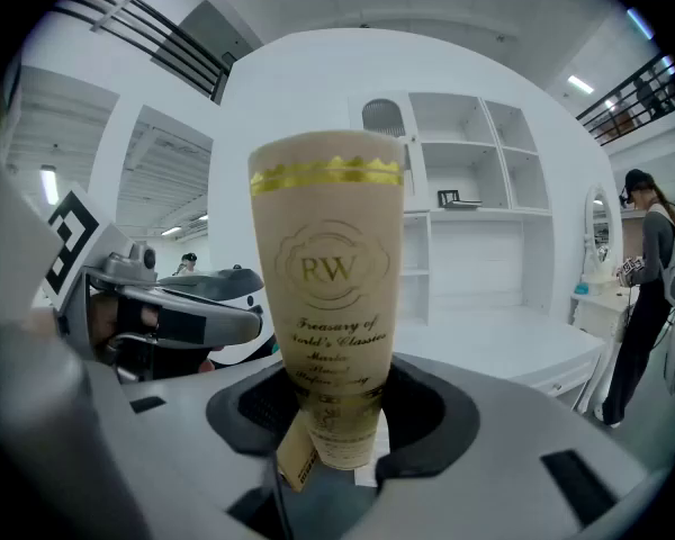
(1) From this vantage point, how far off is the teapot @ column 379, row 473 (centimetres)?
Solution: no teapot visible
(2) Find a book. Give the pixel, then the depth in centimetres.
Solution: column 326, row 278, 4.8 centimeters
